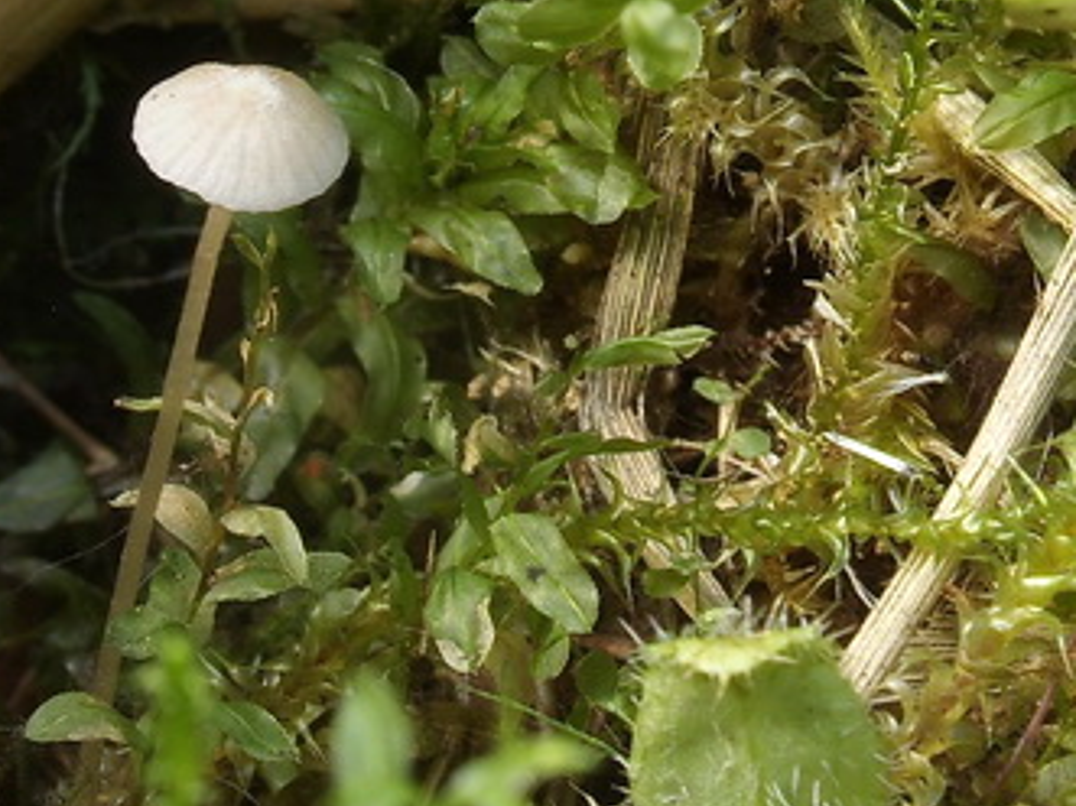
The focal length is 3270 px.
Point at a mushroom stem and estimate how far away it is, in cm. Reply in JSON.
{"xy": [160, 443], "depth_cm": 17.1}
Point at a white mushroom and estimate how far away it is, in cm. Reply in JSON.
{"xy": [232, 177], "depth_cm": 16.2}
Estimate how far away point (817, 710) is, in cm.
14.9
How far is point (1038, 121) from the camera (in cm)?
15.9
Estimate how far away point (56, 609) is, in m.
0.189
